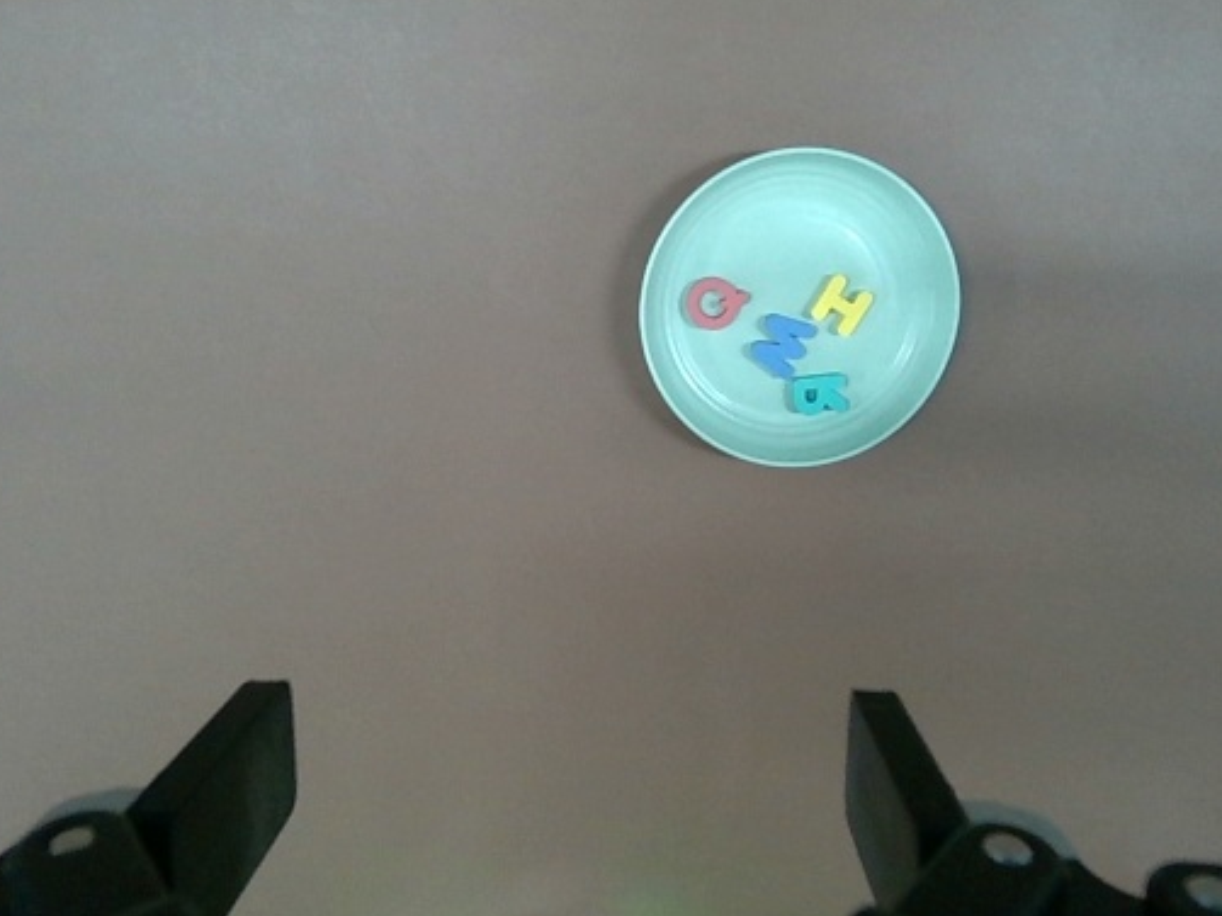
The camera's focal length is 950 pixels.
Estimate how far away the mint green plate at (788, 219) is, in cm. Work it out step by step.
Real size ~ 19.9 cm
Edge pixels: (640, 307), (958, 307)
Size in pixels = 958 - 640 = 318 px
Distance from the camera = focal length * real size / size in pixels = 950 * 19.9 / 318 = 59.4 cm
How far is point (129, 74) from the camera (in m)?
0.556
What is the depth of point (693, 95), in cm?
57.4
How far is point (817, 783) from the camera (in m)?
0.687
